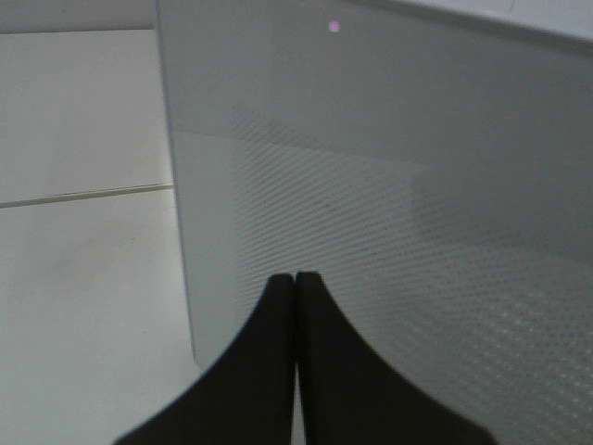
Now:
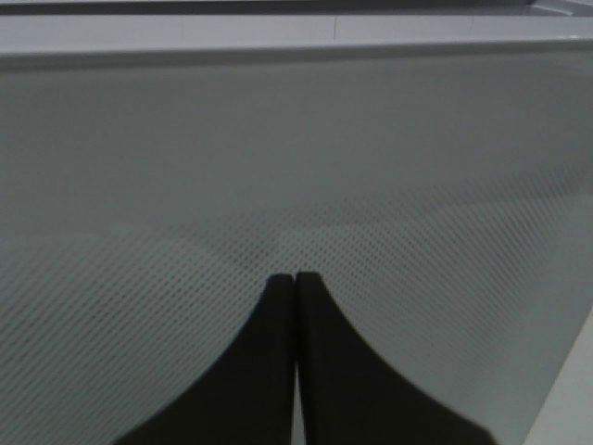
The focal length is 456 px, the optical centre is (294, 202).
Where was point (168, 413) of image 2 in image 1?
on the gripper
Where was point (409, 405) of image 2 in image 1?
on the gripper
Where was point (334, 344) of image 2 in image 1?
on the gripper
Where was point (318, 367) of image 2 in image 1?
on the gripper
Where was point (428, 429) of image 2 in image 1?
on the gripper
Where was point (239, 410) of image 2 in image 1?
on the gripper
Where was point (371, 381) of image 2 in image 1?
on the gripper
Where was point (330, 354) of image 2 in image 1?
on the gripper
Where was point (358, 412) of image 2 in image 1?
on the gripper
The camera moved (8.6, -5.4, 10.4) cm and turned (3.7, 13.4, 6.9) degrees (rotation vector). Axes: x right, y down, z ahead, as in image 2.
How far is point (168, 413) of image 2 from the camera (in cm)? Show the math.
Match in image 1: it moves with the camera, so can't triangulate
Estimated depth ≈ 6.4 cm
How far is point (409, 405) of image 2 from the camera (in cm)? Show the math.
Match in image 1: it moves with the camera, so can't triangulate
Estimated depth ≈ 6.4 cm
